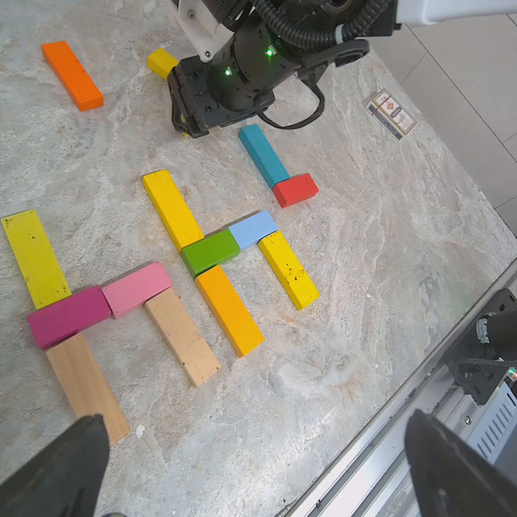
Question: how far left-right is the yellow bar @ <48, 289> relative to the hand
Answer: 183 mm left.

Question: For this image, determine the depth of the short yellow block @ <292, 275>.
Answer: 376 mm.

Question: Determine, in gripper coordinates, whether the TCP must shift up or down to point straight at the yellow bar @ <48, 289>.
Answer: Down.

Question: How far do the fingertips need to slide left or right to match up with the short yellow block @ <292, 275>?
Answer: 40 mm right.

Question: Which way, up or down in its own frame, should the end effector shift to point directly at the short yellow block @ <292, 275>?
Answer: Down.

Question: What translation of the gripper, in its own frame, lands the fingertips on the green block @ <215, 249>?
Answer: 47 mm left, 78 mm down and 250 mm forward.

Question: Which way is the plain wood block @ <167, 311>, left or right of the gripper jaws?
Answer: Left.

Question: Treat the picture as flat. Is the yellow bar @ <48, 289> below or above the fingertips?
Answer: Above.

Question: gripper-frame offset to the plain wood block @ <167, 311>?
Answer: 88 mm left, 108 mm down and 188 mm forward.

